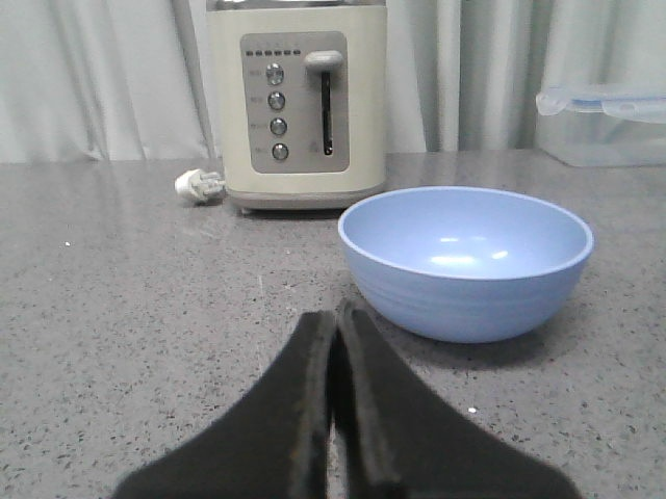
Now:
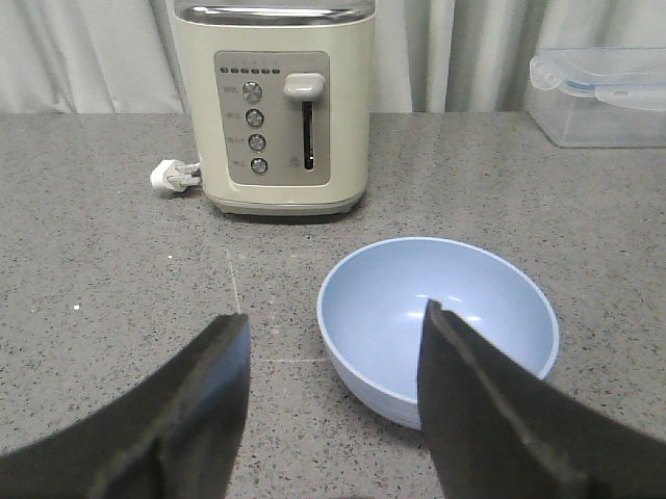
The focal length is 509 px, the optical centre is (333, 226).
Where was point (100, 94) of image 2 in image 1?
[131, 141]
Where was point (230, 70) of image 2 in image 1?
[255, 53]
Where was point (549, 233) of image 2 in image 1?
hidden
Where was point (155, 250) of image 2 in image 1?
[175, 238]
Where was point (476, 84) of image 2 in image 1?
[486, 125]
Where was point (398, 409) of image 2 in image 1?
[428, 297]
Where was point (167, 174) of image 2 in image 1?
[191, 180]
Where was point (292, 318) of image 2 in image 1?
[313, 280]
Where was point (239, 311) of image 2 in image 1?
[258, 275]
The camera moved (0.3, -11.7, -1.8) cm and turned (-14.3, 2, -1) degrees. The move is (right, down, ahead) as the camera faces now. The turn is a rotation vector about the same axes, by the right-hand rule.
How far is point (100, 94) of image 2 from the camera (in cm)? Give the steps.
Same point in image 1: (131, 141)
Lens distortion: small
With the camera's turn undone = (131, 141) rotated by (14.3, -2, 1) degrees = (96, -5)
Shift in y = -5 - 94 = -99 px
Pixels from centre = -5 - 226 = -231 px
Depth = (focal length * move down - pixels from centre * move ahead) / shift = (509 * (-11.7) - (-231) * (-1.8)) / (-99) = (-5955.3 - 415.8) / (-99) = -6371.1 / (-99) = 64.4 cm
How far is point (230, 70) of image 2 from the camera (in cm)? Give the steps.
Same point in image 1: (255, 53)
Lens distortion: small
With the camera's turn undone = (255, 53) rotated by (14.3, -2, 1) degrees = (230, -109)
Shift in y = -109 - 70 = -179 px
Pixels from centre = -109 - 226 = -335 px
Depth = (focal length * move down - pixels from centre * move ahead) / shift = (509 * (-11.7) - (-335) * (-1.8)) / (-179) = (-5955.3 - 603) / (-179) = -6558.3 / (-179) = 36.6 cm
